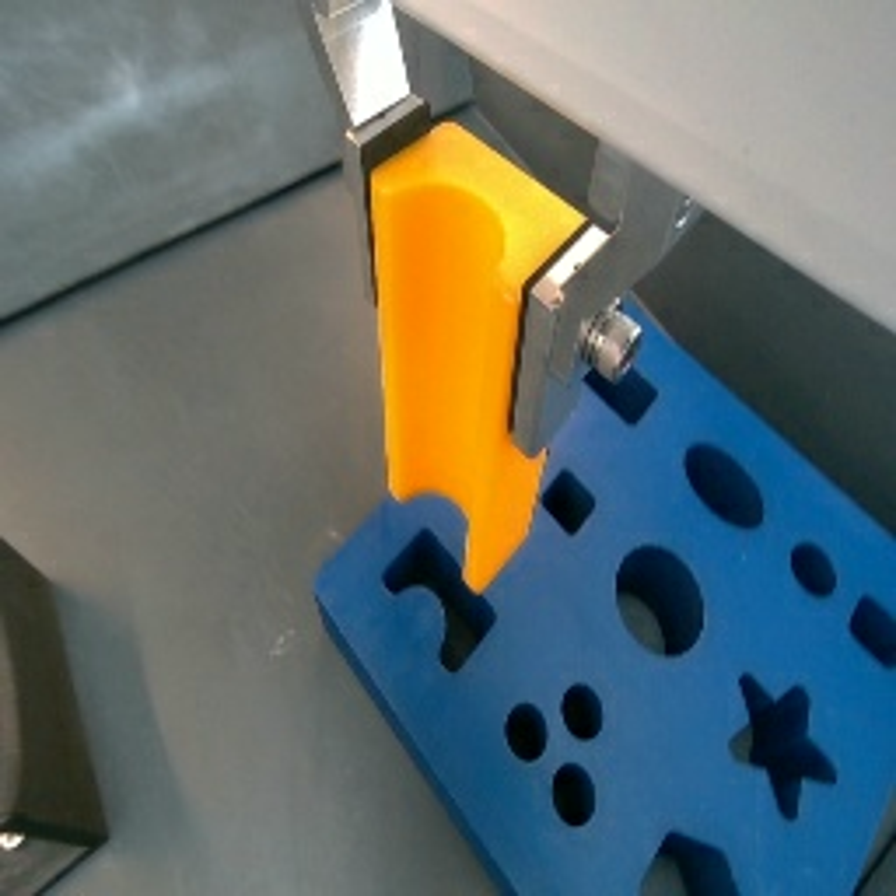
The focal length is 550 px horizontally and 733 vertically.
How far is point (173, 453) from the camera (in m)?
0.35
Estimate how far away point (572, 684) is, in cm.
24.7
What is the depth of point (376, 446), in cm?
35.3
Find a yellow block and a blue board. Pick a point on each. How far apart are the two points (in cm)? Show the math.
Yellow block: at (460, 232), depth ≈ 13.7 cm
Blue board: at (687, 663), depth ≈ 25.2 cm
Gap in the image plane ≈ 16.0 cm
Depth gap = 25.2 − 13.7 = 11.5 cm
Distance = √(gap in the image plane² + depth gap²) = √(16.0² + 11.5²) = 19.7 cm
